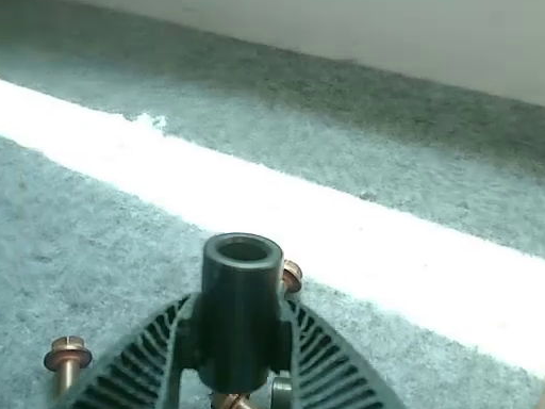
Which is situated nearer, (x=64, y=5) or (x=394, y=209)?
(x=394, y=209)

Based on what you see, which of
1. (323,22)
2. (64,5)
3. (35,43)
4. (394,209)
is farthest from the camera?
(64,5)

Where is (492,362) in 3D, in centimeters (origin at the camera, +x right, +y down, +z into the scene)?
(10.4, 7.5, 23.0)

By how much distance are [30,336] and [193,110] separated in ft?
0.732

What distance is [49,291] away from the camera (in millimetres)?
258

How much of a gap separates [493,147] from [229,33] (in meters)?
0.289

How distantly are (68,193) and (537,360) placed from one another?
288mm

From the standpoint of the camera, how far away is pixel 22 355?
22.9 cm

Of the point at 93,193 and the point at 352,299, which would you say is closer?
the point at 352,299

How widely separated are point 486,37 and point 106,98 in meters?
0.317

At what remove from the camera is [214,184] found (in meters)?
0.326

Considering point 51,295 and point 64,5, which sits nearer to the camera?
point 51,295

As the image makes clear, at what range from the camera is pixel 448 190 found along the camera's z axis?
0.324m

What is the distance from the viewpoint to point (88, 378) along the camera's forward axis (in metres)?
0.088

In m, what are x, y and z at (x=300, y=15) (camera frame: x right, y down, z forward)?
(0.026, -0.178, 0.458)

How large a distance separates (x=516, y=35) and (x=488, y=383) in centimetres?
28.3

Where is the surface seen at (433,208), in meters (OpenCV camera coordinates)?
(0.103, 0.002, 0.311)

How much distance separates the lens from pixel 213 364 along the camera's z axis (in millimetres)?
115

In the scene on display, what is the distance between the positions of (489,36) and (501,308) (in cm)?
24.1

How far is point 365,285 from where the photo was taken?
0.263 meters

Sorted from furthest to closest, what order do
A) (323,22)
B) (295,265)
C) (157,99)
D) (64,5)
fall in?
1. (64,5)
2. (323,22)
3. (157,99)
4. (295,265)

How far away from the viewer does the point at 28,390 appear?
21.6cm

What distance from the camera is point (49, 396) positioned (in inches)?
8.40
